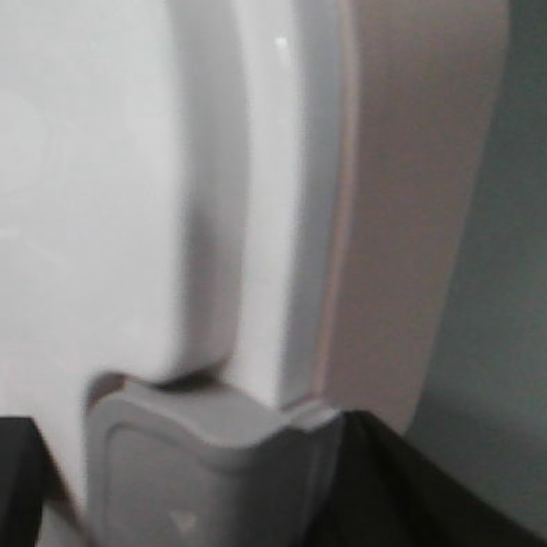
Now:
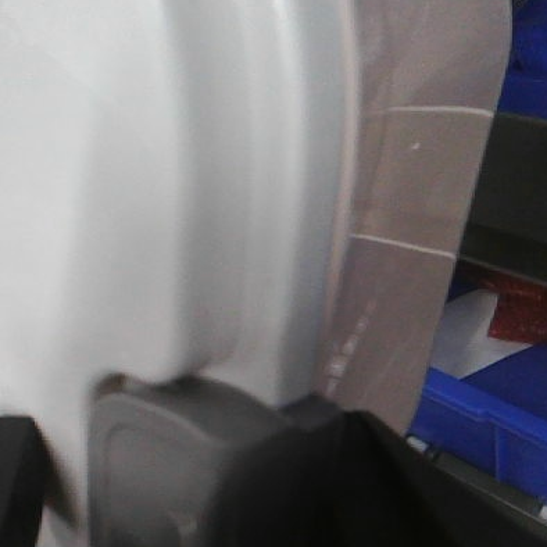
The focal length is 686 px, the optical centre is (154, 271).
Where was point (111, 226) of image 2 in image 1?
[107, 219]
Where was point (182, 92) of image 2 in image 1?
[178, 80]
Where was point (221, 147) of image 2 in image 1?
[218, 137]
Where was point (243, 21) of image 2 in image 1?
[240, 8]
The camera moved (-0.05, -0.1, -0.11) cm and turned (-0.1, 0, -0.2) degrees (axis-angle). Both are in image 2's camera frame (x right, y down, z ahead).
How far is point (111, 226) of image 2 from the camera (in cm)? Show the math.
Match in image 1: (107, 219)
Lens distortion: small
Without the rotation = (107, 219) rotated by (0.1, 0, 0.2) degrees = (107, 218)
Parallax in y = 218 - 226 = -8 px, too small to triangulate
Depth by eye ≈ 8.6 cm
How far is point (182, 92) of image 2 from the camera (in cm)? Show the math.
Match in image 1: (178, 80)
Lens distortion: small
Without the rotation = (178, 80) rotated by (0.1, 0, 0.2) degrees = (179, 79)
Parallax in y = 79 - 92 = -13 px
Pixels from centre = 79 - 271 = -192 px
Depth = (focal length · move down - pixels from centre · move ahead) / parallax = (686 · (-0.1) - (-192) · (-0.11)) / (-13) = (-68.6 - 21.12) / (-13) = -89.72 / (-13) = 6.9 cm
